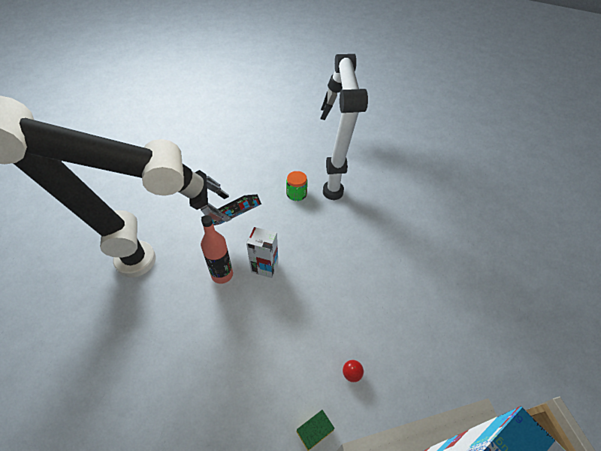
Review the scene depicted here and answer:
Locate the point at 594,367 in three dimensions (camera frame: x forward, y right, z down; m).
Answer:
(1.096, 0.882, 0.427)

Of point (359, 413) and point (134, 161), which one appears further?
point (359, 413)

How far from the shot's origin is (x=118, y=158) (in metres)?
0.893

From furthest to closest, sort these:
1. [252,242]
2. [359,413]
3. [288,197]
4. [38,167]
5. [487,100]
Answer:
[487,100] > [288,197] > [252,242] > [359,413] > [38,167]

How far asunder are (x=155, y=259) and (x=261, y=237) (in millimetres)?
420

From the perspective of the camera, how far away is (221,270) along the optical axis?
1180 mm

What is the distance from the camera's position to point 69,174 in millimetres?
938

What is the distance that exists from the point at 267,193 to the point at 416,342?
2.592 ft

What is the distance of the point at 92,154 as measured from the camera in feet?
2.845

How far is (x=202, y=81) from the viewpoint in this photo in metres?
2.005

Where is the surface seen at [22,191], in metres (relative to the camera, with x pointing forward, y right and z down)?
(1.479, -1.123, -0.138)

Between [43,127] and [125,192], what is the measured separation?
2.243 feet

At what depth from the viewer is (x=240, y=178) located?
155.2 cm

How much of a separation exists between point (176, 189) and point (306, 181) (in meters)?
0.590

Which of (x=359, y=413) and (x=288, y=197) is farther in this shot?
(x=288, y=197)

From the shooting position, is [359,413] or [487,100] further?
[487,100]

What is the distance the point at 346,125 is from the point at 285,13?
73.00 inches

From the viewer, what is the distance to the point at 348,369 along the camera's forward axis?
1027 millimetres

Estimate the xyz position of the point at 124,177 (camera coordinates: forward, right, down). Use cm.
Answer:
(154.2, -74.3, -20.4)

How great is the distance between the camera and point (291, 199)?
1473 mm

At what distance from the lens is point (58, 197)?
0.947 metres

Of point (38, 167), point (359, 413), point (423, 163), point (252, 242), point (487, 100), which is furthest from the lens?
point (487, 100)

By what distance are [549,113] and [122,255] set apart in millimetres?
2111
